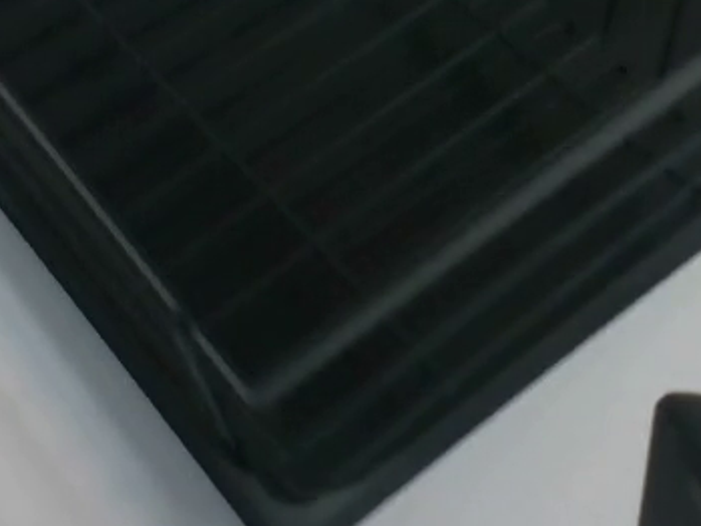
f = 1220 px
Depth ordering question: the surface at (330,418) in front of the surface at (109,93) relative to the camera?
A. No
B. Yes
-> B
Am I right that the surface at (384,95) is closer to the camera than the surface at (685,438), or not?
A. Yes
B. No
-> B
What is the distance between the camera and the surface at (493,181)?
A. 0.489 m
B. 0.826 m
-> A
How distant is the surface at (109,93) from the surface at (685,438)?
A. 0.801 m
B. 0.469 m
-> B
